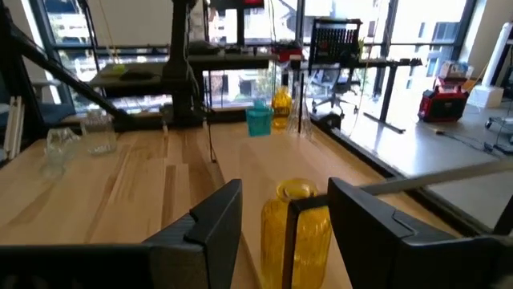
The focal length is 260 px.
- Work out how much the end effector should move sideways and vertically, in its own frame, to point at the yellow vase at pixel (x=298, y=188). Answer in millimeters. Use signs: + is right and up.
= (21, -59)
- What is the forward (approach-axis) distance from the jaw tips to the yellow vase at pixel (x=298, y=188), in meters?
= 0.102
